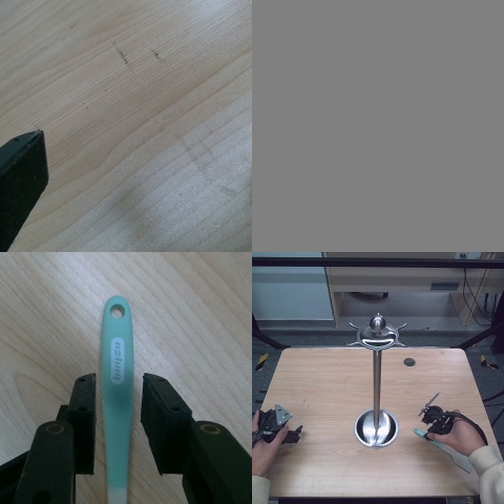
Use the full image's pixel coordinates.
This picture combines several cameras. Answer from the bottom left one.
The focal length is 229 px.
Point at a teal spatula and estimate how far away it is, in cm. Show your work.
Position in the image: (118, 388)
Edges: (102, 400), (132, 400)
Span in the image = 132 - 102 = 30 px
Physical span ≈ 1.4 cm
Depth = focal length × physical span / span in the image = 229 × 1.4 / 30 = 10.7 cm
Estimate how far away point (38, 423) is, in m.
0.132
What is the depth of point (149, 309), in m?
0.127
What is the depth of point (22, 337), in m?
0.128
